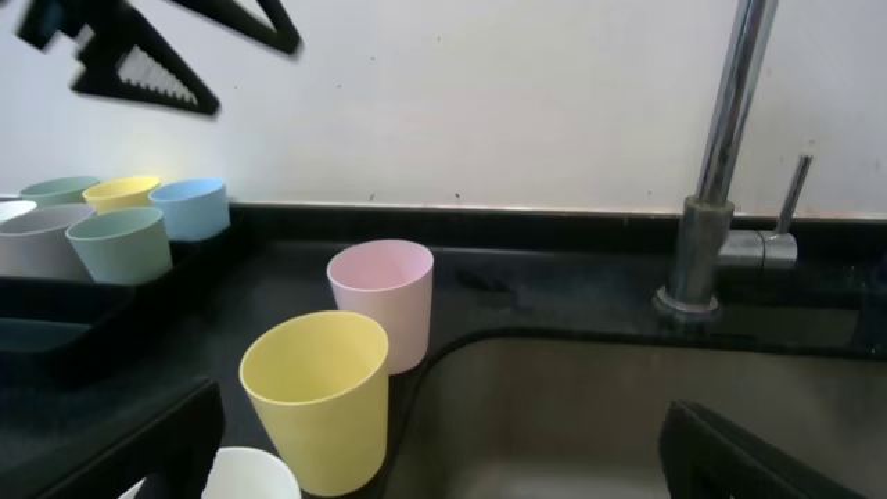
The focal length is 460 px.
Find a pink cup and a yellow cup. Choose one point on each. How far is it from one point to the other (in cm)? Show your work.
Pink cup: at (380, 272), depth ≈ 36.0 cm
Yellow cup: at (312, 365), depth ≈ 27.5 cm
Gap in the image plane ≈ 6.1 cm
Depth gap = 36.0 - 27.5 = 8.5 cm
Straight-line distance = √(gap in the image plane² + depth gap²) = √(6.1² + 8.5²) = 10.5 cm
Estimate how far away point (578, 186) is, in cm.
47.9
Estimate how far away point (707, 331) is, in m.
0.37
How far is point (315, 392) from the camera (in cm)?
28.0
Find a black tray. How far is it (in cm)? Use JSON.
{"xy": [115, 319], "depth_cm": 36.2}
